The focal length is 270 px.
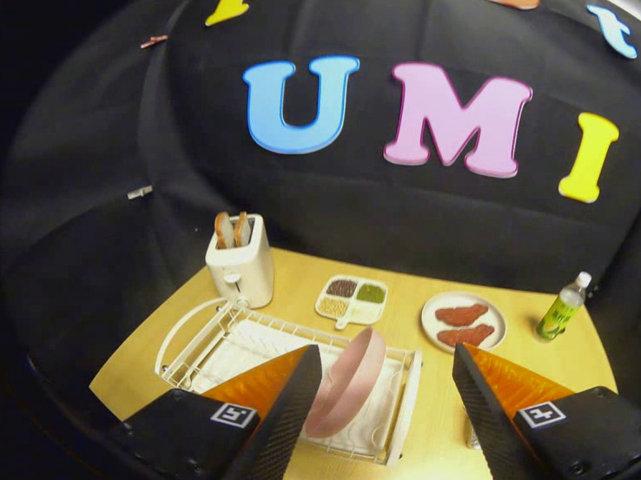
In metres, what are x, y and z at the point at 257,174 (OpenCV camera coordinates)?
(-0.201, -0.224, 0.799)

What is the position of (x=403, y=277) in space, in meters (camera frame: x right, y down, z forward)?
(0.221, 0.117, 0.702)

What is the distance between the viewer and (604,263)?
55.1 centimetres

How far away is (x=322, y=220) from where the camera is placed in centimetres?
81.2

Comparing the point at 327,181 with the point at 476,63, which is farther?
the point at 327,181

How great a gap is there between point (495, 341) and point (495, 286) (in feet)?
1.20

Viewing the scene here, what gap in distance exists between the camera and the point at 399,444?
218mm

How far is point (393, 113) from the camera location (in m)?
0.57

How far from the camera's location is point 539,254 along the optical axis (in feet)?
2.05

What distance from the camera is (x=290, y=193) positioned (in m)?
0.80

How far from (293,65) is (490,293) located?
87.9 cm

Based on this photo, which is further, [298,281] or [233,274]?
[298,281]

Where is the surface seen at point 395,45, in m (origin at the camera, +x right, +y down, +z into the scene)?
(0.134, -0.540, 0.470)

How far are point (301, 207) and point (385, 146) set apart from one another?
0.32 metres

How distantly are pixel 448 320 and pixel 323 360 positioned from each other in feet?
0.95

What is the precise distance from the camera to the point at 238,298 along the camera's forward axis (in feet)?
1.89

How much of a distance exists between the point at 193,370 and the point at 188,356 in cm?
4.0

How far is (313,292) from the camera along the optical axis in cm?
67.2

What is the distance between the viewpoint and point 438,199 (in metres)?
0.65

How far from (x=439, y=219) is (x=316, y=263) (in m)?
0.38
